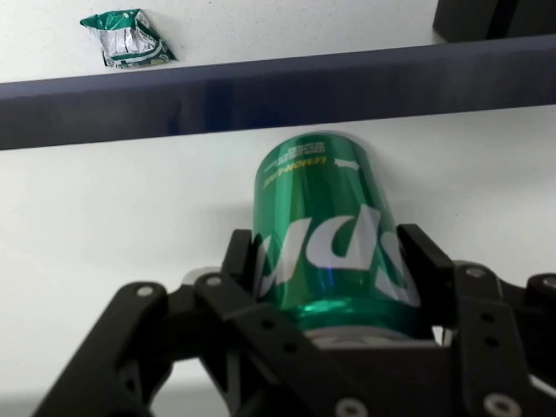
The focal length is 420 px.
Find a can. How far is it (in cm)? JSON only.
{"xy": [333, 278], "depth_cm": 12.3}
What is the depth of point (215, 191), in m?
0.205
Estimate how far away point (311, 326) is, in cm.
11.7
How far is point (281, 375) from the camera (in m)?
0.078
